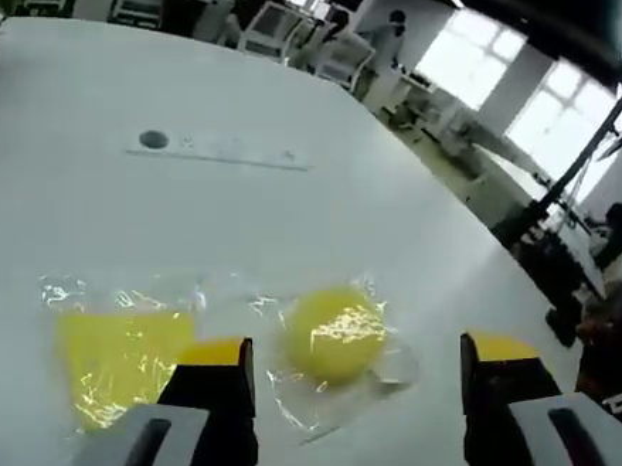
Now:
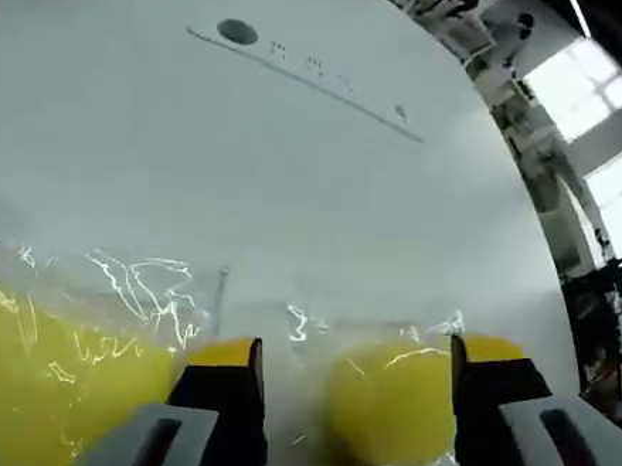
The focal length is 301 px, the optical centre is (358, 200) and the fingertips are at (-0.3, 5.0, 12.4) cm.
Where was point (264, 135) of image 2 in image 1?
[200, 205]
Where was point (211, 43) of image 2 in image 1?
[141, 153]
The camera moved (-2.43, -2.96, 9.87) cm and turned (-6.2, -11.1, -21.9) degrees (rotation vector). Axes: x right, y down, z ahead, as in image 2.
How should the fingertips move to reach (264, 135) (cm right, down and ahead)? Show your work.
Match in image 1: (200, 205)
Lens distortion: too large to triangulate
Depth by eye ≈ 20.0 cm
Right of the camera ≈ -6.6 cm
Down from the camera ≈ -4.6 cm
Offset = (right, down, depth) - fingertips = (-6.6, -4.6, 20.0) - (-0.3, 5.0, 12.4) = (-6.3, -9.6, 7.6) cm
Between the fingers? no
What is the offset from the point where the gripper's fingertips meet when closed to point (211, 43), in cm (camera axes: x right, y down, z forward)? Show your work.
Match in image 1: (141, 153)
Lens distortion: too large to triangulate
Depth by eye ≈ 20.6 cm
Right of the camera ≈ -12.3 cm
Down from the camera ≈ -13.2 cm
Offset = (right, down, depth) - fingertips = (-12.3, -13.2, 20.6) - (-0.3, 5.0, 12.4) = (-12.0, -18.2, 8.2) cm
Between the fingers? no
